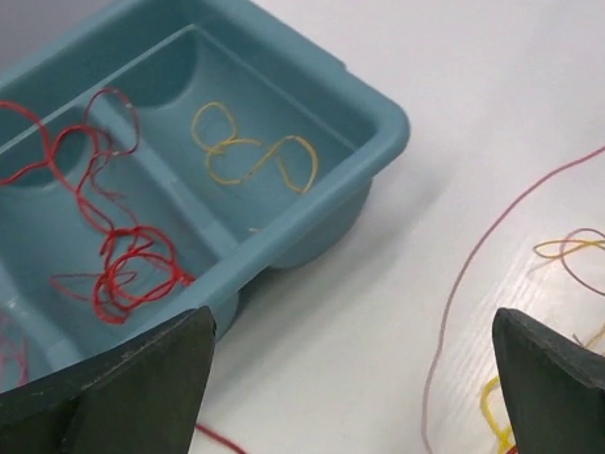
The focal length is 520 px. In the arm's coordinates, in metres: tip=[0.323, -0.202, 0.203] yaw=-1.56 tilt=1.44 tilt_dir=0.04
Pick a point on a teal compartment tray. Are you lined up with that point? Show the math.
Teal compartment tray: pixel (183, 45)
Going straight down, the gripper lands at: (419, 451)
Gap right in the image ≈ -0.192 m
Gap up in the image ≈ 0.346 m
Image right, in the arm's axes = (cos(yaw), sin(yaw)) = (cos(-1.56), sin(-1.56)) = (0.011, -1.000)
Image up, in the arm's axes = (-sin(yaw), cos(yaw)) = (1.000, 0.011)
Move = gap right × image right + gap up × image up = -0.192 × (0.011, -1.000) + 0.346 × (1.000, 0.011) = (0.344, 0.196) m
New position = tip + move = (0.323, -0.202) + (0.344, 0.196) = (0.667, -0.006) m
Distance to move = √(0.344² + 0.196²) = 0.396 m
Lined up (within 0.02 m)? 0.396 ≥ 0.02, so no
